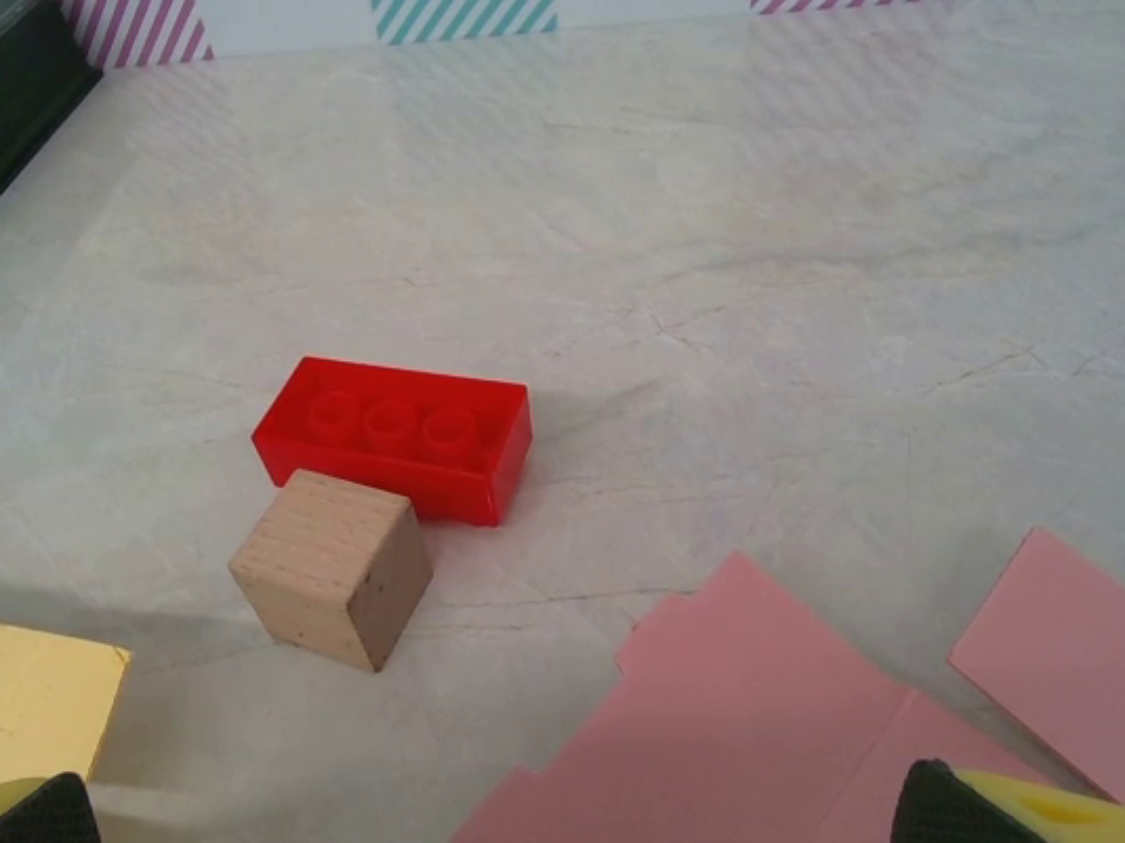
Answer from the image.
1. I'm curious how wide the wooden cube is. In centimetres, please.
4.1
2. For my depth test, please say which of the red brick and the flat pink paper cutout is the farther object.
red brick
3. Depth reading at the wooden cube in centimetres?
17.0
